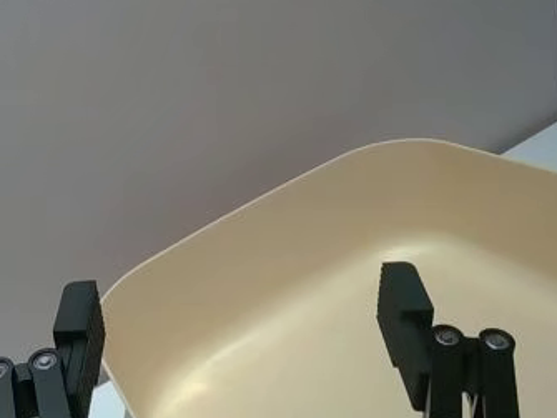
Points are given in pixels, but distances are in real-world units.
[INFO] point (255,40) / point (451,75) distance: 18.1 cm
[INFO] point (283,174) ↔ point (301,120) distance: 3.8 cm
[INFO] lens-to-point (301,120) distance: 44.1 cm
[INFO] spatial distance point (456,137) to point (145,215): 26.8 cm
[INFO] distance to point (451,75) minus distance to point (255,40): 10.9 cm
[INFO] less depth (point (456,137) vs point (283,174)): Point (283,174)
[INFO] depth to point (378,179): 43.8 cm
